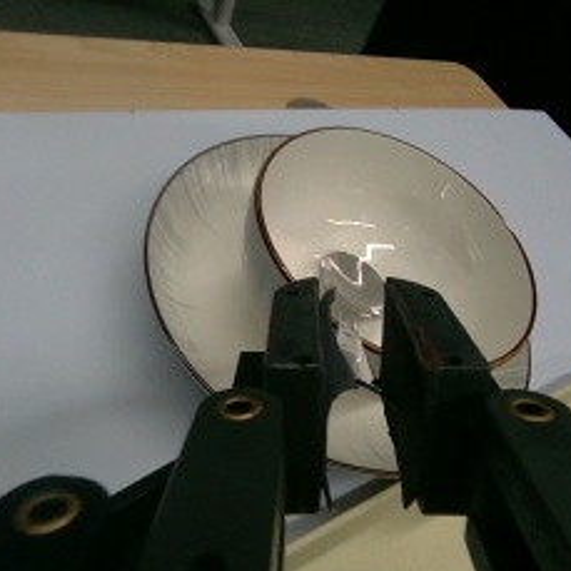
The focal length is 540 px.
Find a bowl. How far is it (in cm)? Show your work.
Location: (360, 195)
Edges: (256, 193), (532, 279)
Apparent size = √((532 − 256)² + (279 − 193)²) = 289 px
Actual size ≈ 11.5 cm
Depth = focal length × actual size / apparent size = 540 × 11.5 / 289 = 21.5 cm
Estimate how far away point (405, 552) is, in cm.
20.3
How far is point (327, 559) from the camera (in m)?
0.19
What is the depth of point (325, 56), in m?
0.45
